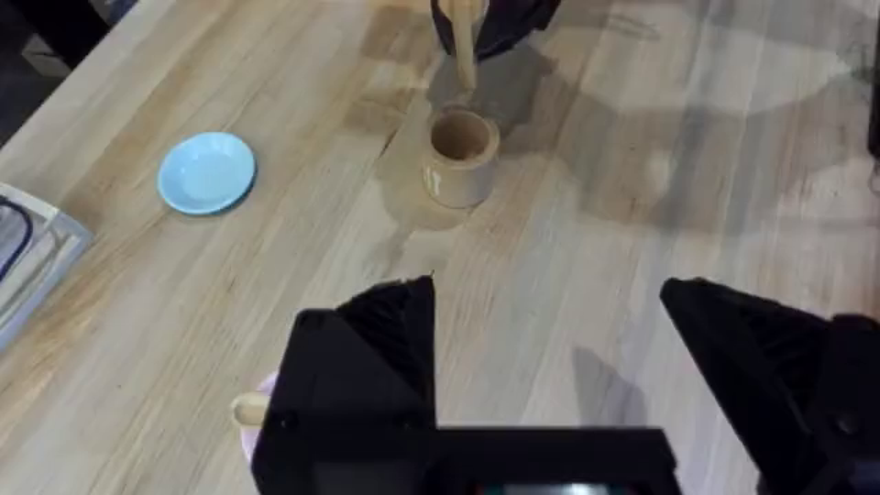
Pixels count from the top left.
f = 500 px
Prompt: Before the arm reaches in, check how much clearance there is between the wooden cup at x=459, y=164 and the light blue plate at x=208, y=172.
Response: around 143 mm

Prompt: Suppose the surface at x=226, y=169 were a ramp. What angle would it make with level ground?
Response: around 6°

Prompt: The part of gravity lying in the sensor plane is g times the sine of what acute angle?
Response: around 25°

